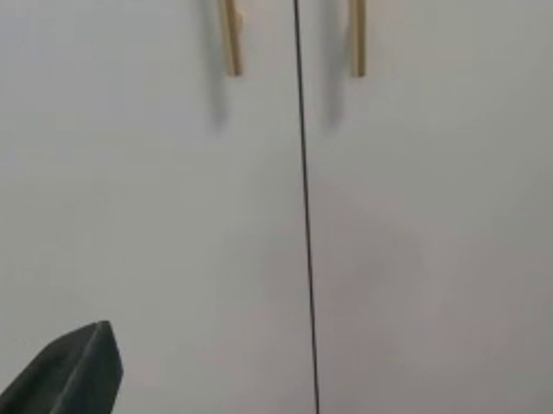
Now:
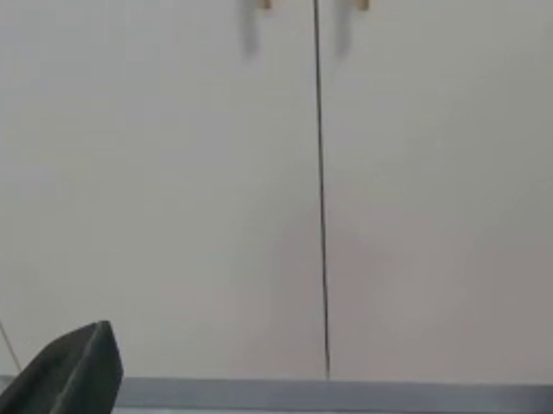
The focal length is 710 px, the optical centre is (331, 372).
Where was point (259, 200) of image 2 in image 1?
[235, 287]
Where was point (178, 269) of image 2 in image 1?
[144, 360]
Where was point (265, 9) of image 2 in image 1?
[236, 76]
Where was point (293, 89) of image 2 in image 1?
[274, 165]
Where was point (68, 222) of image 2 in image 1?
[10, 310]
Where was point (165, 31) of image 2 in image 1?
[113, 97]
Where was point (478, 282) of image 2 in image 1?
[496, 375]
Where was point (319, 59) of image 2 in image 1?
[305, 130]
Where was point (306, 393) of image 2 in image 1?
out of view
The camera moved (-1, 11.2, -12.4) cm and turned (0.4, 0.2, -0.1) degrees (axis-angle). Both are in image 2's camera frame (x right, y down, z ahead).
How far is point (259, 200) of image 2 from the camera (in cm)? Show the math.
Same point in image 1: (235, 287)
Lens distortion: small
With the camera's turn undone = (235, 287) rotated by (-0.4, -0.2, 0.1) degrees = (233, 292)
Shift in y = 292 - 200 = 92 px
Pixels from centre = 292 - 372 = -80 px
Depth = (focal length * move down - pixels from centre * move ahead) / shift = (710 * 11.2 - (-80) * (-12.4)) / 92 = (7952 - 992) / 92 = 6960 / 92 = 75.7 cm
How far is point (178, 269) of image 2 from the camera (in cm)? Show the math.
Same point in image 1: (144, 360)
Lens distortion: small
With the camera's turn undone = (144, 360) rotated by (-0.4, -0.2, 0.1) degrees = (141, 365)
Shift in y = 365 - 269 = 96 px
Pixels from centre = 365 - 372 = -7 px
Depth = (focal length * move down - pixels from centre * move ahead) / shift = (710 * 11.2 - (-7) * (-12.4)) / 96 = (7952 - 86.8) / 96 = 7865.2 / 96 = 81.9 cm
